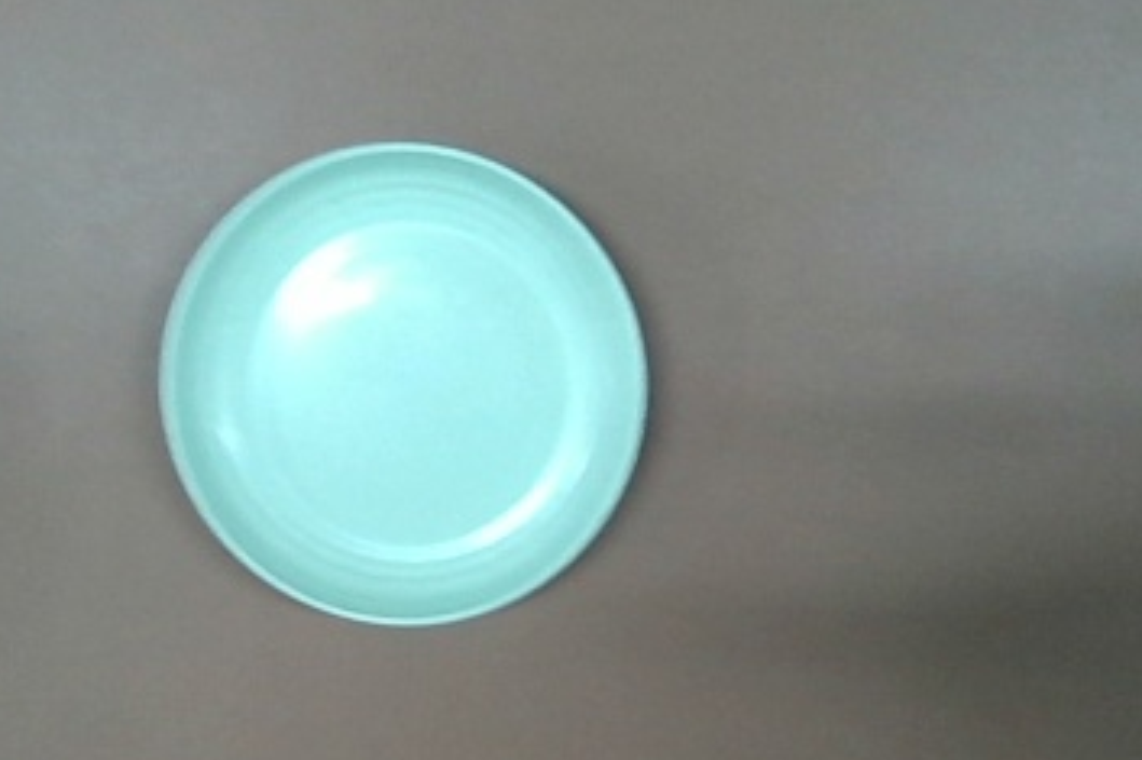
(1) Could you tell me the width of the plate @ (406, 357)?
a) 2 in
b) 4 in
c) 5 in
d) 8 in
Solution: d
